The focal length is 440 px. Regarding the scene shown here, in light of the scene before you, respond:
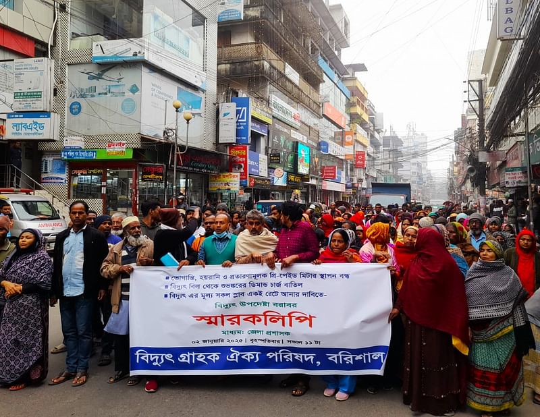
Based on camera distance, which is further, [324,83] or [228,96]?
[324,83]

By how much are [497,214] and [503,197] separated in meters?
22.6

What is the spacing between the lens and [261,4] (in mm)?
31219

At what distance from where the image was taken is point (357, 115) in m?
65.7

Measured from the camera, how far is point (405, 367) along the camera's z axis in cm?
387

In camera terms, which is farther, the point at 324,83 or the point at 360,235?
the point at 324,83

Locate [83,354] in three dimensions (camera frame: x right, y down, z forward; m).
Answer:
(-1.89, 1.48, 4.44)

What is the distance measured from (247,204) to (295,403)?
21243 mm

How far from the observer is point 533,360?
412cm

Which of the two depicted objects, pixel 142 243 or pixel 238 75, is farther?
pixel 238 75

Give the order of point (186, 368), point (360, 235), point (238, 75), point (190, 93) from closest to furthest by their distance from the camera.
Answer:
1. point (186, 368)
2. point (360, 235)
3. point (190, 93)
4. point (238, 75)

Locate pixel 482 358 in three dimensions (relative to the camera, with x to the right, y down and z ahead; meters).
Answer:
(1.80, 1.28, 3.73)

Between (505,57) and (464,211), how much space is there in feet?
40.1

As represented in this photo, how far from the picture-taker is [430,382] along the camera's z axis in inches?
147

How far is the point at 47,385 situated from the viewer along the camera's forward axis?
434 cm

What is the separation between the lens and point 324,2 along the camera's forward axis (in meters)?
46.8

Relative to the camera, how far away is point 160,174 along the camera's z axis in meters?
19.4

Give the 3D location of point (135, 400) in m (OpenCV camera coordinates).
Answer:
(-1.23, 1.75, 4.01)

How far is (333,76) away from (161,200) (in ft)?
126

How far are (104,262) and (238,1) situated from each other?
29.0 metres

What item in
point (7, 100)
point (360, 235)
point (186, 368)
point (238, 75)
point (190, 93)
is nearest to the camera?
point (186, 368)

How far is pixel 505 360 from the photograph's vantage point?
3.68 meters

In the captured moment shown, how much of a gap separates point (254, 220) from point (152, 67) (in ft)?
57.7
